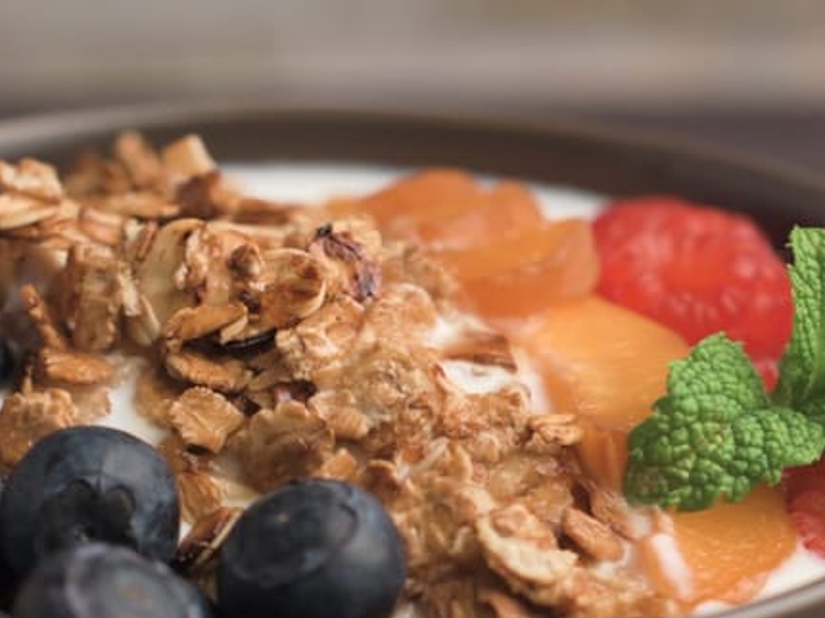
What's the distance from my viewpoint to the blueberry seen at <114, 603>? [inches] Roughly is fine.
Around 7 inches.
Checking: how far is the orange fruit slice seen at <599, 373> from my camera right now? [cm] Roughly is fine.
Roughly 22 centimeters from the viewpoint.
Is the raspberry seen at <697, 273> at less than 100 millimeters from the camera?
no
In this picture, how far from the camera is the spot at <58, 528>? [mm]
Roughly 195 millimeters.
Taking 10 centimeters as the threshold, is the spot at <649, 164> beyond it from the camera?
yes
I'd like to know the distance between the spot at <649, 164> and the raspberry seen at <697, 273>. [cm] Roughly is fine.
About 3 centimeters, straight-line.
